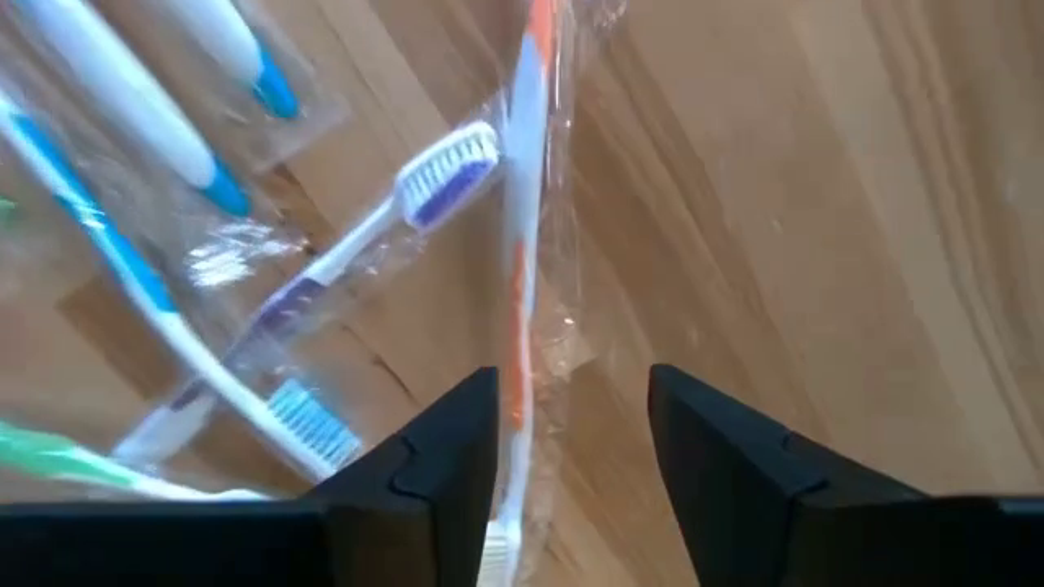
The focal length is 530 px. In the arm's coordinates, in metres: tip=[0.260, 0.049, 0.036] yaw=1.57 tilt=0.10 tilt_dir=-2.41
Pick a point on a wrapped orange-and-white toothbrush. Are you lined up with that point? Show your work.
Wrapped orange-and-white toothbrush: pixel (521, 260)
Spot straight below the gripper: (580, 308)
Gap right in the picture ~ -0.017 m
Gap up in the picture ~ 0.015 m
Picture right, in the arm's axes = (cos(yaw), sin(yaw)) = (cos(1.57), sin(1.57)) = (0.001, 1.000)
Picture up, in the arm's axes = (-sin(yaw), cos(yaw)) = (-1.000, 0.001)
Move = gap right * picture right + gap up * picture up = -0.017 * (0.001, 1.000) + 0.015 * (-1.000, 0.001) = (-0.015, -0.017) m
New position = tip + move = (0.260, 0.049) + (-0.015, -0.017) = (0.245, 0.032) m
Distance to move = sqrt((-0.015)**2 + (-0.017)**2) = 0.023 m
Lined up (within 0.02 m)? 0.023 >= 0.02, so no
